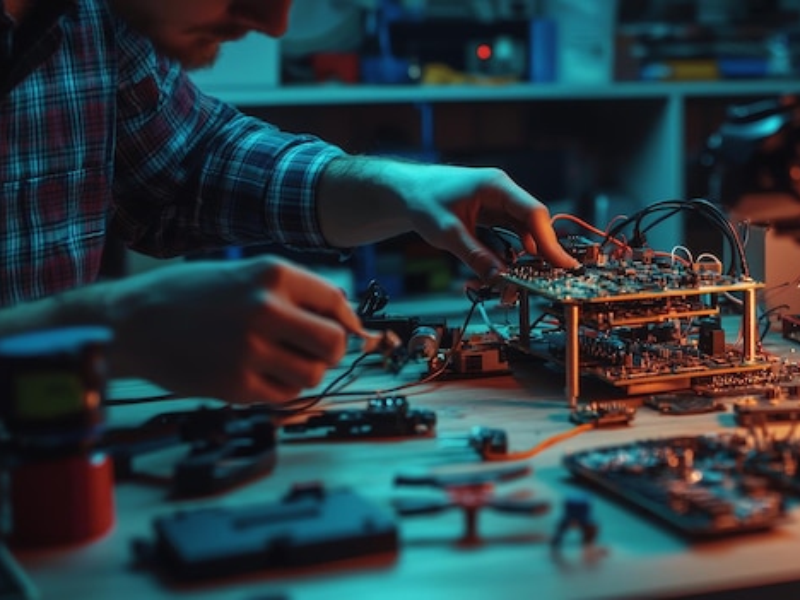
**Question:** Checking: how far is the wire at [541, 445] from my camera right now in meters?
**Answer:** 1.43 metres, roughly.

